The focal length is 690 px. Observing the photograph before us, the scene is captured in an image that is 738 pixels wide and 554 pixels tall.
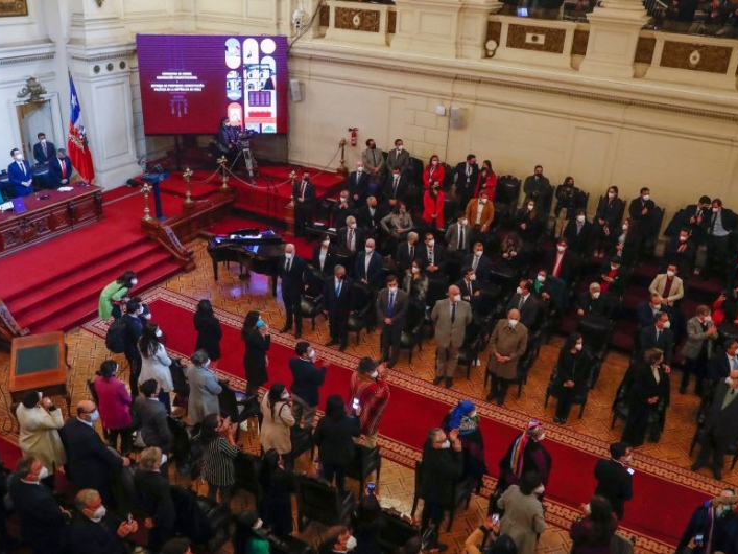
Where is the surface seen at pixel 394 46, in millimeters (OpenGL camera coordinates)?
(510, 4695, -14129)

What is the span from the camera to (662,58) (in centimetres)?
1162

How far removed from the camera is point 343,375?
999 cm

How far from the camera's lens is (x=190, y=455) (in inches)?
296

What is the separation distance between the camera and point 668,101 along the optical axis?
11.6 meters

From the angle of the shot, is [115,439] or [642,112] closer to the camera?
[115,439]

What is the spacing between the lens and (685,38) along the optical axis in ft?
37.2

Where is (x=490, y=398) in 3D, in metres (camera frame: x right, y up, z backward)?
(1.67, -1.68, -9.58)

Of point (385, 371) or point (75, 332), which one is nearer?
point (385, 371)

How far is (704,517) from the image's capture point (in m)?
6.17

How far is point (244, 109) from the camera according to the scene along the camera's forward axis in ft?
50.5

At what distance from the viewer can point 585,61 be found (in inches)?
482

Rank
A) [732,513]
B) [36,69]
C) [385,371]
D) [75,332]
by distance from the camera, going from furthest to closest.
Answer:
[36,69] > [75,332] > [385,371] > [732,513]

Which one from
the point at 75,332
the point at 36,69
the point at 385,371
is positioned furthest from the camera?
the point at 36,69

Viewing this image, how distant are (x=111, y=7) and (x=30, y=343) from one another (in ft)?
27.5

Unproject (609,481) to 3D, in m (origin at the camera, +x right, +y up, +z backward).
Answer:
(2.27, -1.93, -6.58)

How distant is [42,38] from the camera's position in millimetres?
13916

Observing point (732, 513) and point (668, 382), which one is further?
point (668, 382)

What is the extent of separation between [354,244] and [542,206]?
151 inches

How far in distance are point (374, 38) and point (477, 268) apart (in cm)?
643

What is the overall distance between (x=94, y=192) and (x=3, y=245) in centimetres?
203

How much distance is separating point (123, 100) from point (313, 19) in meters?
4.48

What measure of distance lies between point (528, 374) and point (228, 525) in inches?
209
